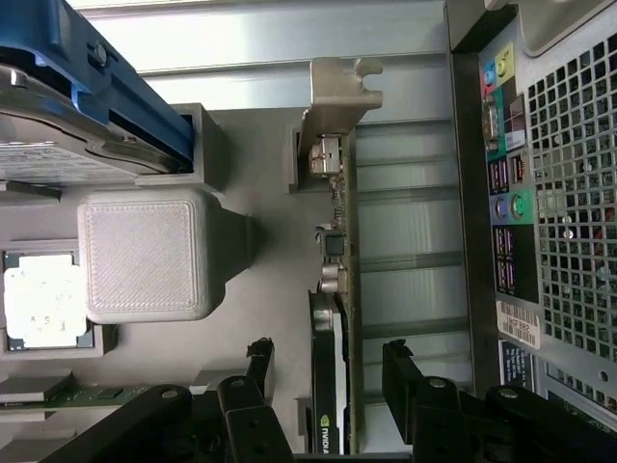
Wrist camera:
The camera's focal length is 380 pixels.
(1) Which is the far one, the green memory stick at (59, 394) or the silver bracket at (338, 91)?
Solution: the green memory stick
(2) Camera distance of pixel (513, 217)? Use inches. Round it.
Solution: 7 in
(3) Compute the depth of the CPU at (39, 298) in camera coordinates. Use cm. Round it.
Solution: 20 cm
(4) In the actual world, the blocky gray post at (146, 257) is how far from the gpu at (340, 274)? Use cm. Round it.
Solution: 8 cm
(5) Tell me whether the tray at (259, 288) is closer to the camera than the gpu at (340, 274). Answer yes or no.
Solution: no
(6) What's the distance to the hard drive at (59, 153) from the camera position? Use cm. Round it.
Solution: 13 cm
